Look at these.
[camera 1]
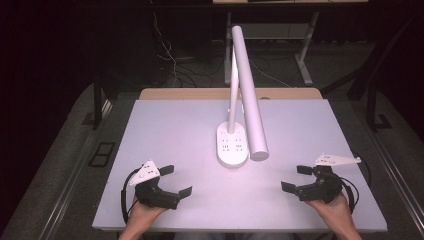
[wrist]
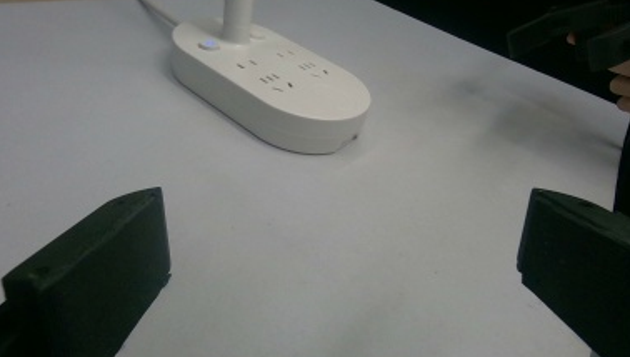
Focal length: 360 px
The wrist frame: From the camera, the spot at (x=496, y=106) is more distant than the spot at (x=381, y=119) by 7.7 cm.
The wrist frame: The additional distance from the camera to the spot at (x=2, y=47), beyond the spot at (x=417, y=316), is 9.5 cm.
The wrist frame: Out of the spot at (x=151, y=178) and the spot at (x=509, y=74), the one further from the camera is the spot at (x=509, y=74).
